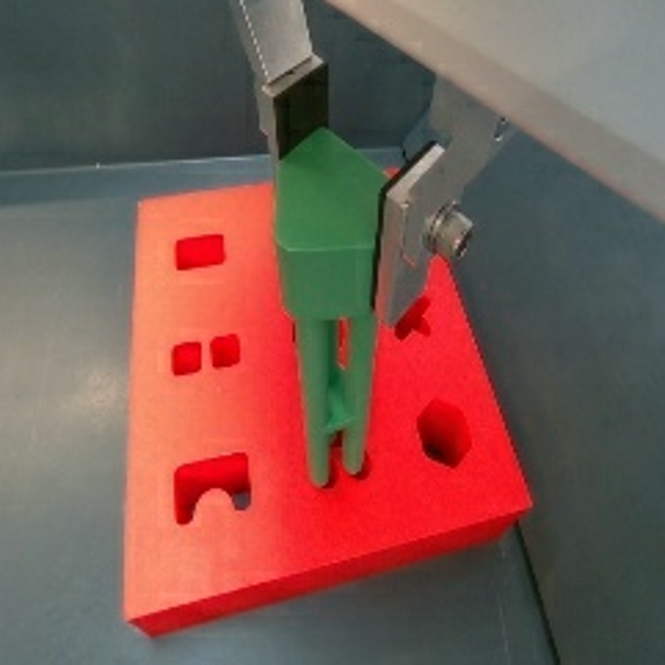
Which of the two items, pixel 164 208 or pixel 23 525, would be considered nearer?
pixel 23 525

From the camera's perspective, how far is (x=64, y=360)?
0.33m

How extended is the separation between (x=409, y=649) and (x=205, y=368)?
18.1 centimetres

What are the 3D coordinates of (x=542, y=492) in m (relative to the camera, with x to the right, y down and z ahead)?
(0.140, 0.080, 0.288)

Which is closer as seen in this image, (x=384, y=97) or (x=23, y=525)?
(x=23, y=525)

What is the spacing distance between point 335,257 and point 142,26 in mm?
343

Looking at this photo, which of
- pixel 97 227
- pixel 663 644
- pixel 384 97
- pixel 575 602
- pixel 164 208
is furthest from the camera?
pixel 384 97

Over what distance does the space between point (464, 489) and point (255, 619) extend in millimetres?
140

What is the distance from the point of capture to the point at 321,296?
0.450ft

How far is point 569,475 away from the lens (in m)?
0.28

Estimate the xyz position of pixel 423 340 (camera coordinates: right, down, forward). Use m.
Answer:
(0.063, 0.004, 0.299)

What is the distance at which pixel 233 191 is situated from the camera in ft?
1.14

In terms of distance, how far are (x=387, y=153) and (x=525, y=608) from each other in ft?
1.12

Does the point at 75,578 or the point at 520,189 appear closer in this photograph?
the point at 75,578

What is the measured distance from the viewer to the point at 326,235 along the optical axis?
0.410 ft

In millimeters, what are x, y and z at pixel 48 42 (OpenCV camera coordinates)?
(-241, -185, 357)

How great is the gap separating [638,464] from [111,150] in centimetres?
46.8

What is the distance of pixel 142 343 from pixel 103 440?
0.221 ft

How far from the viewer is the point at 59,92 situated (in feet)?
1.24

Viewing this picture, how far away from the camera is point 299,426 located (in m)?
0.26

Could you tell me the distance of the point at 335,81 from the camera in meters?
0.42

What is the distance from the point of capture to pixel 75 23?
0.35 m

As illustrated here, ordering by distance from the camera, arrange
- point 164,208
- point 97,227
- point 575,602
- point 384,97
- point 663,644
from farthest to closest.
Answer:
point 384,97
point 97,227
point 164,208
point 575,602
point 663,644
